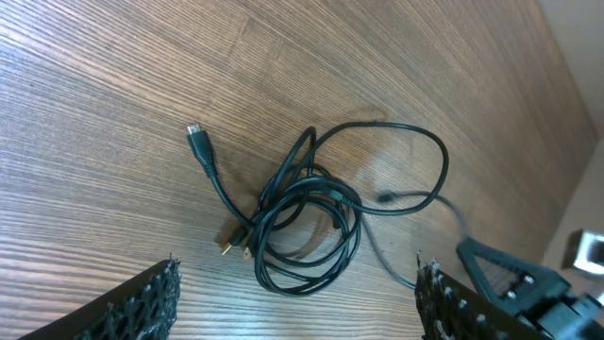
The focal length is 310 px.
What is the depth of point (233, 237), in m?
0.293
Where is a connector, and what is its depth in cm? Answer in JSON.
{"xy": [198, 137], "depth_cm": 25.0}
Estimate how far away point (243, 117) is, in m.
0.269
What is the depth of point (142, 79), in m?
0.221
